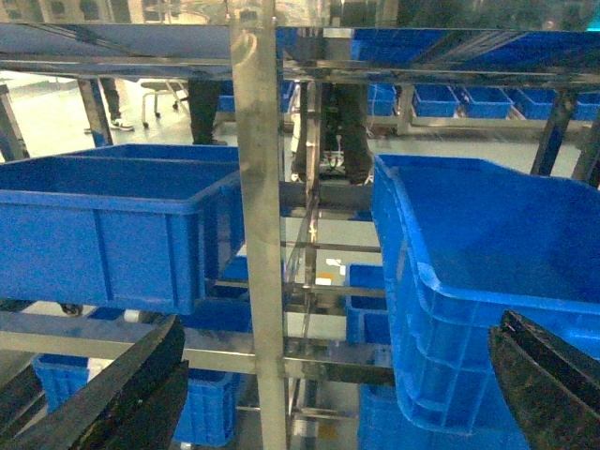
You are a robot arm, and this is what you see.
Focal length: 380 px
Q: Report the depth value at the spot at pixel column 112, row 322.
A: 0.538 m
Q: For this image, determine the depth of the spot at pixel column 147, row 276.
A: 0.527 m
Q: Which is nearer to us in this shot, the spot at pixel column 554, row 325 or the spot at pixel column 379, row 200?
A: the spot at pixel column 554, row 325
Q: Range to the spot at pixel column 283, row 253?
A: 0.417 m
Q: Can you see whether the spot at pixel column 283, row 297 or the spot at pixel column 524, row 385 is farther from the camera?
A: the spot at pixel column 283, row 297
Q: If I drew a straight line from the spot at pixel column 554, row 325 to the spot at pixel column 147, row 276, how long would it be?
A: 0.476 m
